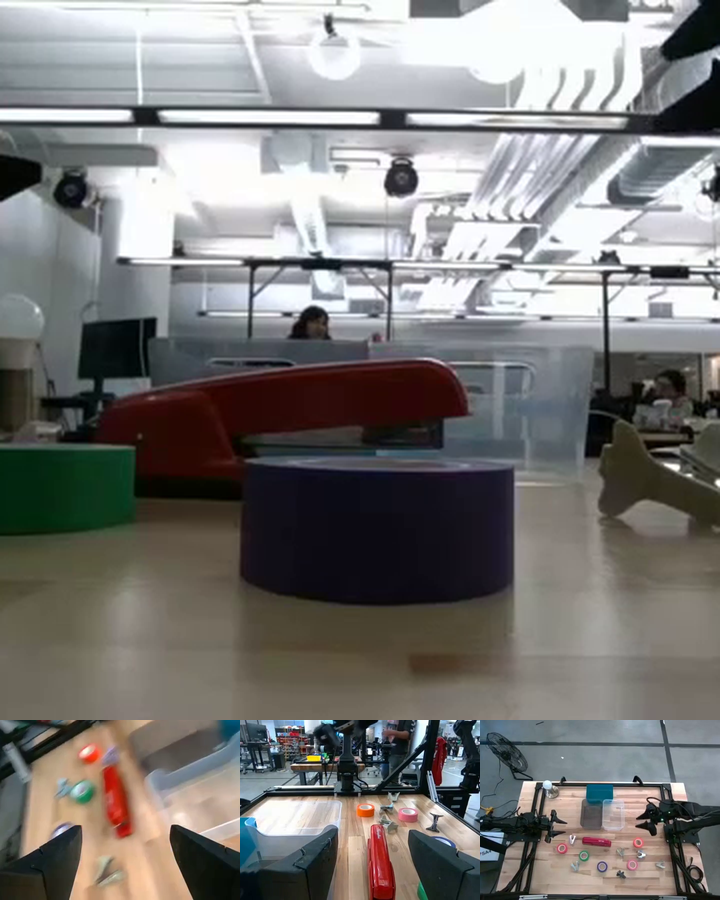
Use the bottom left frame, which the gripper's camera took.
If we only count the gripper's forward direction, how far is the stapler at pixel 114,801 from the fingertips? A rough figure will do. 24 centimeters
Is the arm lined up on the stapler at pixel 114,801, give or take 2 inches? No
